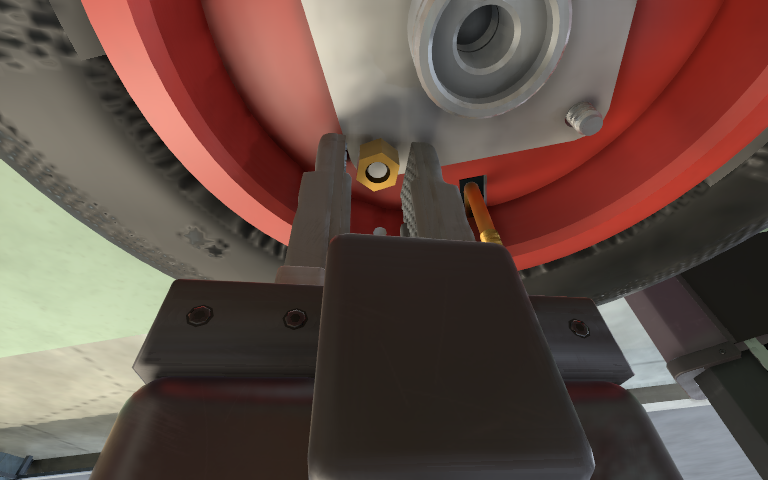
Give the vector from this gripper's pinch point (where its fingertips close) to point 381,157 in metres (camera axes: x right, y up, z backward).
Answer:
(0.003, 0.001, 0.013)

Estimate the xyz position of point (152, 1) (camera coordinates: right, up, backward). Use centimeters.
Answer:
(-6.6, 6.8, -9.9)

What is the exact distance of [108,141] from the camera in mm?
119

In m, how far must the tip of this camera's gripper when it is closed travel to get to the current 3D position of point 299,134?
0.038

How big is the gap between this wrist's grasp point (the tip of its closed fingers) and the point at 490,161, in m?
0.059

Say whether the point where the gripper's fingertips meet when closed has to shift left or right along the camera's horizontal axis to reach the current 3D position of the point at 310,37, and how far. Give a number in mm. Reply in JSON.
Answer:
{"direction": "left", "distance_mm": 24}

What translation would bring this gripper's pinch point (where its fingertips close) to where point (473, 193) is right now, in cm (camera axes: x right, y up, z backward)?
(4.8, -1.0, -1.8)

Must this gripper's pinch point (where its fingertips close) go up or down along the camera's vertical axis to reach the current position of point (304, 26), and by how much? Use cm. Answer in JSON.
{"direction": "up", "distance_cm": 4.6}

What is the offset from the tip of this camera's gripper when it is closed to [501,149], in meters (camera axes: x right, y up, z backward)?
(0.057, 0.008, -0.003)

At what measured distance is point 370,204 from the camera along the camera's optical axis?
0.614 ft

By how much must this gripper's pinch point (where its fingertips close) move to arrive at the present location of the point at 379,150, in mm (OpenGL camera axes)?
(2, 4, 12)

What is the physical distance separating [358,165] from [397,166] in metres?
0.016

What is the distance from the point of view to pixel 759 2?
0.117 metres

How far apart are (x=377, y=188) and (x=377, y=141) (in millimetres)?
20

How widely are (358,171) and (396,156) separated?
0.058 ft

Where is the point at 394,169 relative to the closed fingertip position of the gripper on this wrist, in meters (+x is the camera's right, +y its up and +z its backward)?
(0.008, -0.003, 0.008)

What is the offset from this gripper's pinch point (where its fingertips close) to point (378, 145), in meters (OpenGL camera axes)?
(0.002, 0.007, 0.009)

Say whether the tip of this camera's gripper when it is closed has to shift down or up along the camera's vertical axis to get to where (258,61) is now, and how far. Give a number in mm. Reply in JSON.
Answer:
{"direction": "up", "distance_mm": 37}

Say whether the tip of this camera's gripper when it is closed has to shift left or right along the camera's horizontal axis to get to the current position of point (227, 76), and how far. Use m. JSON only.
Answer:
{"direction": "left", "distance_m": 0.058}

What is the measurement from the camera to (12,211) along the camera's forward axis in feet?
0.828
